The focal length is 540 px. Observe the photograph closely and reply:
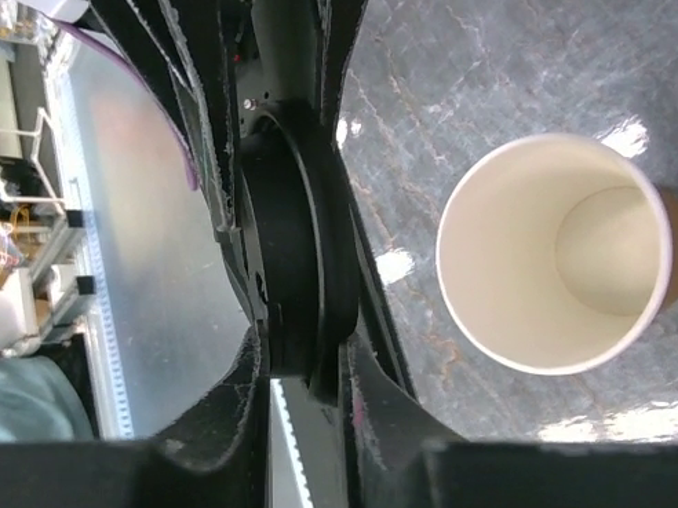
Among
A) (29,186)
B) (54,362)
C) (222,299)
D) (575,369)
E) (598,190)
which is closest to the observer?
(575,369)

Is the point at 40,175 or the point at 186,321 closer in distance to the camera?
the point at 186,321

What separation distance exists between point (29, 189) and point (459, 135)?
4.000 metres

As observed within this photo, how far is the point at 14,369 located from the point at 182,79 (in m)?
0.989

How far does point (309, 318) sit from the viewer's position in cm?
13.1

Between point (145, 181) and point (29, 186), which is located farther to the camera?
point (29, 186)

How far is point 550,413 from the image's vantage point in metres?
0.294

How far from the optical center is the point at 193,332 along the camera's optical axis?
0.575 meters

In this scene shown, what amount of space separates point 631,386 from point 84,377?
35.94 inches

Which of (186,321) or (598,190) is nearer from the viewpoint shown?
(598,190)

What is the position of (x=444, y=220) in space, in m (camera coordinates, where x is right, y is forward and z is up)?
(0.044, 0.228, 0.014)

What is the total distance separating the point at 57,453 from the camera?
0.107 ft

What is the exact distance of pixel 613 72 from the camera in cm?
26.8

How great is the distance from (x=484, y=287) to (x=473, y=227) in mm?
27

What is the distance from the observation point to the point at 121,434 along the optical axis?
2.375 feet

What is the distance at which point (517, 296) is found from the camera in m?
0.252

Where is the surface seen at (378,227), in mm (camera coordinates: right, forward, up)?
(27, 381, 18)

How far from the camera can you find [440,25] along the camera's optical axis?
340 millimetres

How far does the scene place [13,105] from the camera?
4231 millimetres

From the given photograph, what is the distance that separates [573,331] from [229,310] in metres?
0.353

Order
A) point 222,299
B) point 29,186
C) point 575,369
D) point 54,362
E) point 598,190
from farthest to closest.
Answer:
1. point 29,186
2. point 54,362
3. point 222,299
4. point 598,190
5. point 575,369

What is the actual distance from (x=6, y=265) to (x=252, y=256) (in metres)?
3.333

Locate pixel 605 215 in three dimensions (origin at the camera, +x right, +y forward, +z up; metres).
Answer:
(0.131, 0.270, 0.019)
